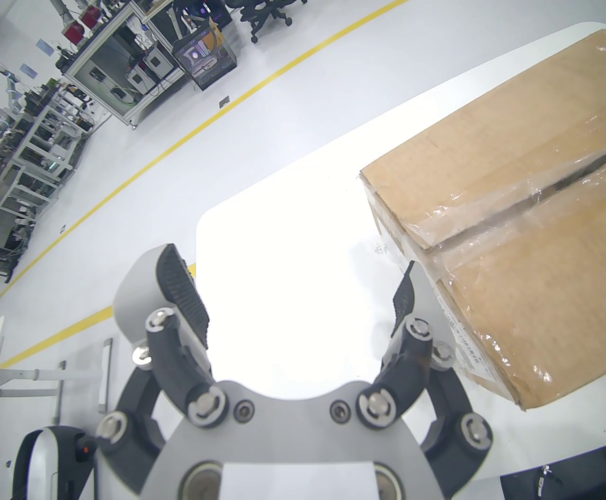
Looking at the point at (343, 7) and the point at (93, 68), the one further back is the point at (93, 68).
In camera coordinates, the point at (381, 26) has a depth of 59.8 inches.
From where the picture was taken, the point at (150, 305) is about 3.3 inches away.
